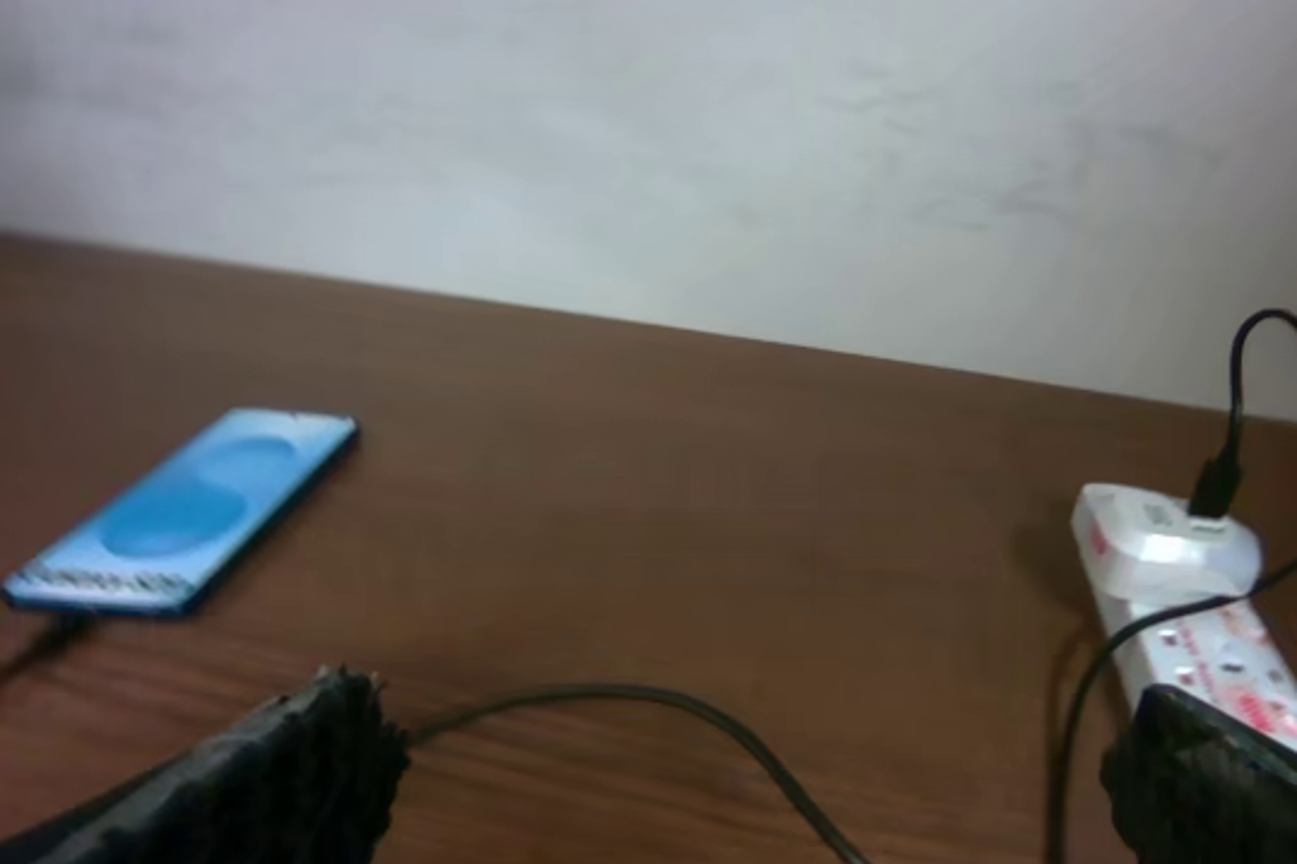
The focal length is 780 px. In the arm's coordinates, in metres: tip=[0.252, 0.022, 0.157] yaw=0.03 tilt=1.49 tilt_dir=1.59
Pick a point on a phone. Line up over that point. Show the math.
Phone: at (138, 564)
Where the gripper would land: below the picture
Error right in the picture: about -0.250 m
Error up in the picture: about 0.191 m
Picture right, in the arm's axes = (cos(yaw), sin(yaw)) = (cos(0.03), sin(0.03)) = (1.000, 0.030)
Picture up, in the arm's axes = (-sin(yaw), cos(yaw)) = (-0.030, 1.000)
Move = error right * picture right + error up * picture up = -0.250 * (1.000, 0.030) + 0.191 * (-0.030, 1.000) = (-0.256, 0.183) m
New position = tip + move = (0.252, 0.022) + (-0.256, 0.183) = (-0.004, 0.205) m
Distance to move = sqrt((-0.256)^2 + 0.183^2) = 0.315 m
Already lined up (within 0.02 m)? 0.315 >= 0.02, so no
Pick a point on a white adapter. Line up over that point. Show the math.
White adapter: at (1165, 561)
Where the gripper would land: below the picture
Error right in the picture: about 0.187 m
Error up in the picture: about 0.202 m
Picture right, in the arm's axes = (cos(yaw), sin(yaw)) = (cos(0.03), sin(0.03)) = (1.000, 0.030)
Picture up, in the arm's axes = (-sin(yaw), cos(yaw)) = (-0.030, 1.000)
Move = error right * picture right + error up * picture up = 0.187 * (1.000, 0.030) + 0.202 * (-0.030, 1.000) = (0.181, 0.208) m
New position = tip + move = (0.252, 0.022) + (0.181, 0.208) = (0.433, 0.230) m
Distance to move = sqrt(0.181^2 + 0.208^2) = 0.276 m
Already lined up (within 0.02 m)? 0.276 >= 0.02, so no
